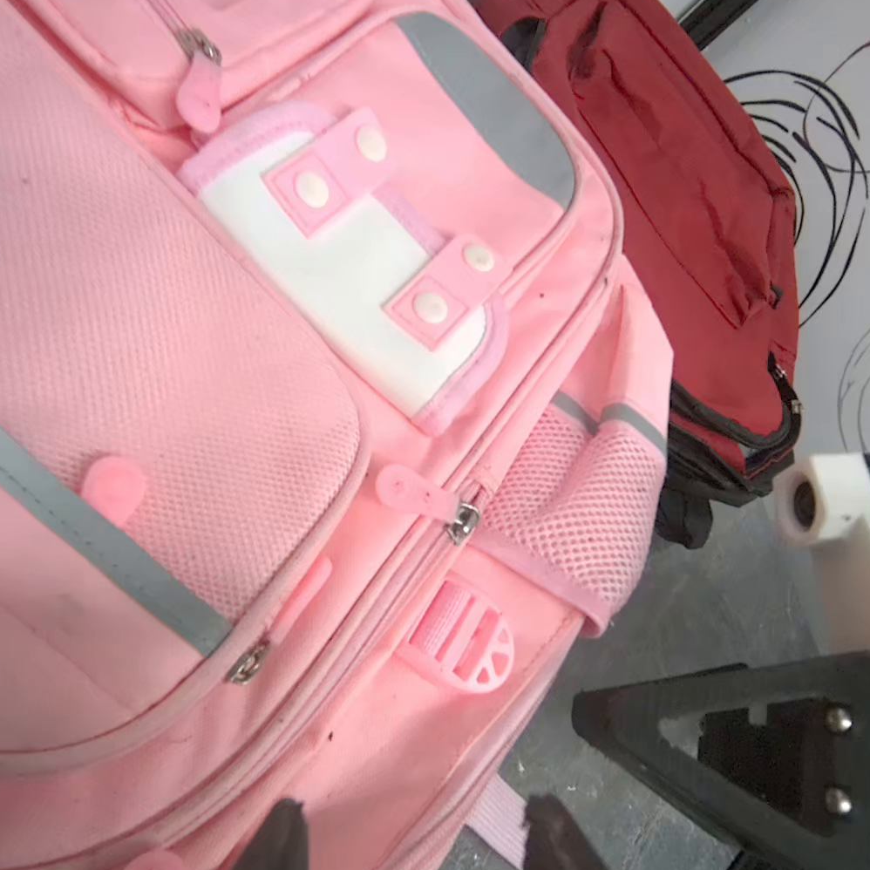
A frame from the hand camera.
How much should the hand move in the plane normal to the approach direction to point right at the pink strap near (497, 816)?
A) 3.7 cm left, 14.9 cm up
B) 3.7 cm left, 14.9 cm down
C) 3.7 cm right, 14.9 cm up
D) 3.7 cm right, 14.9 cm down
D) 3.7 cm right, 14.9 cm down
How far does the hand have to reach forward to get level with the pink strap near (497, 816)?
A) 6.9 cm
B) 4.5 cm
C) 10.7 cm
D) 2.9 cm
C) 10.7 cm
